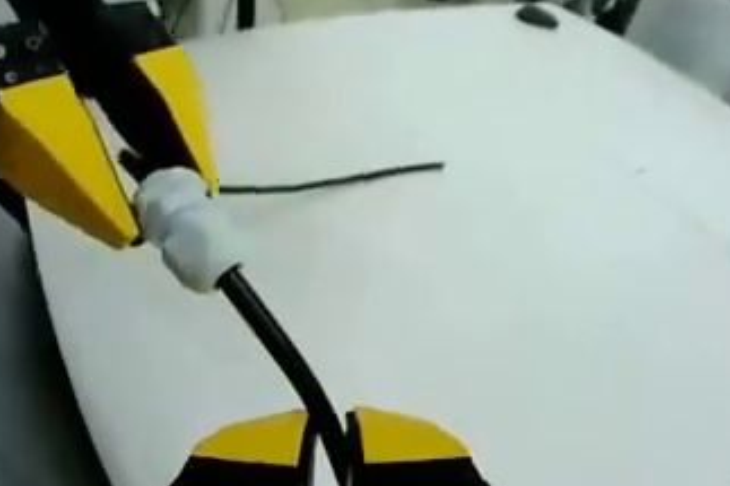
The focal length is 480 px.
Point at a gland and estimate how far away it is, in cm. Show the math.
Pixel: (179, 220)
Edges: (159, 252), (220, 201)
Size in pixels = sqrt((220 - 159)^2 + (252 - 201)^2) = 80 px
Actual size: about 1.9 cm
Distance = focal length * actual size / size in pixels = 480 * 1.9 / 80 = 11.4 cm
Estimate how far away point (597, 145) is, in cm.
51.9
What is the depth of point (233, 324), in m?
0.292
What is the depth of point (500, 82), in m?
0.630
